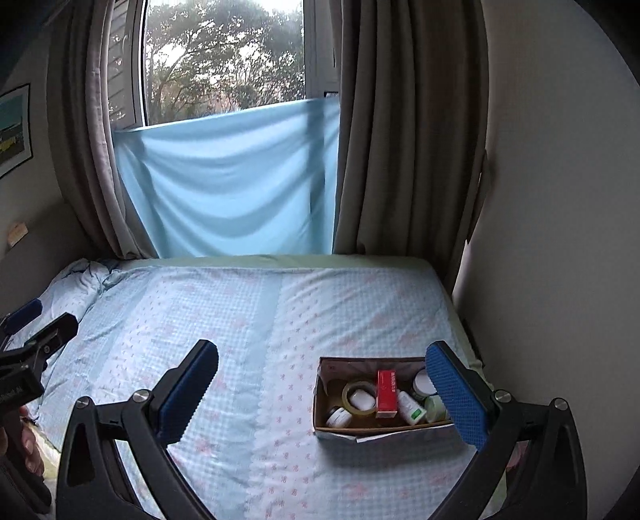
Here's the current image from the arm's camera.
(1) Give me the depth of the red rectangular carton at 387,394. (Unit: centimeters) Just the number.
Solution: 45.9
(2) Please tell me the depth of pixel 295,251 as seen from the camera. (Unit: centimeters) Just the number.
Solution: 125.6
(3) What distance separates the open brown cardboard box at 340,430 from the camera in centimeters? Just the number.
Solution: 39.4
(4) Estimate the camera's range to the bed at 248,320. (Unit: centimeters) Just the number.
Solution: 75.0
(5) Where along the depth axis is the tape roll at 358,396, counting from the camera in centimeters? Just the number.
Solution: 51.8
